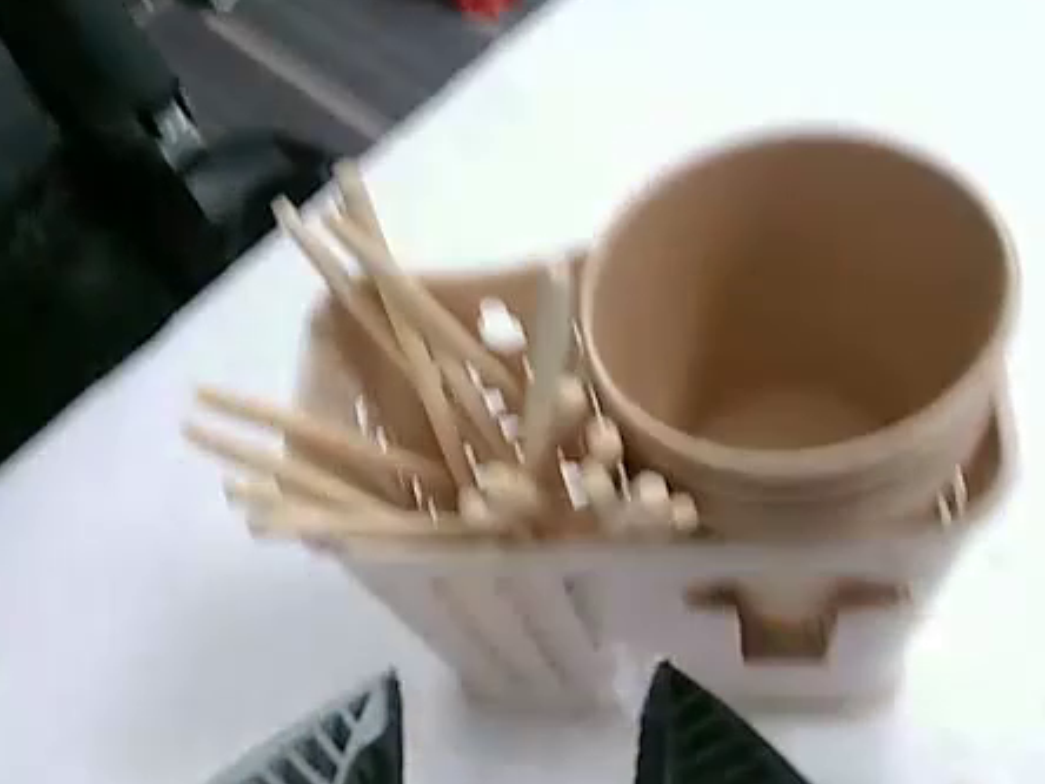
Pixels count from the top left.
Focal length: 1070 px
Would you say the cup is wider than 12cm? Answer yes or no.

No

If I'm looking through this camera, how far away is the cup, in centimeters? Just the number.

21.9

